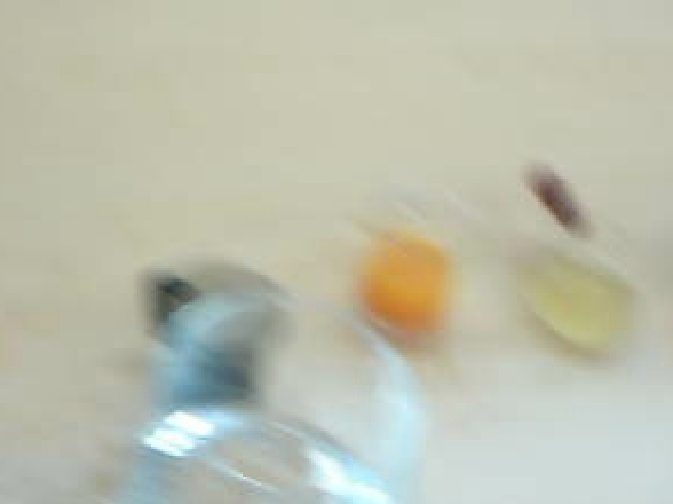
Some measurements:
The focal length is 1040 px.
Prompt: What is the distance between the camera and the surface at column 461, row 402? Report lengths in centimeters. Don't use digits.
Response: Fifty-four centimetres

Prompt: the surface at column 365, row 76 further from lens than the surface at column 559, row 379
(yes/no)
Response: Yes

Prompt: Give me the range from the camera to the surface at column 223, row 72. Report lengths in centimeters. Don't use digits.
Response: Seventy-two centimetres

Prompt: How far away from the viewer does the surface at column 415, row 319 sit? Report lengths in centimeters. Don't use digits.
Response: Fifty-five centimetres

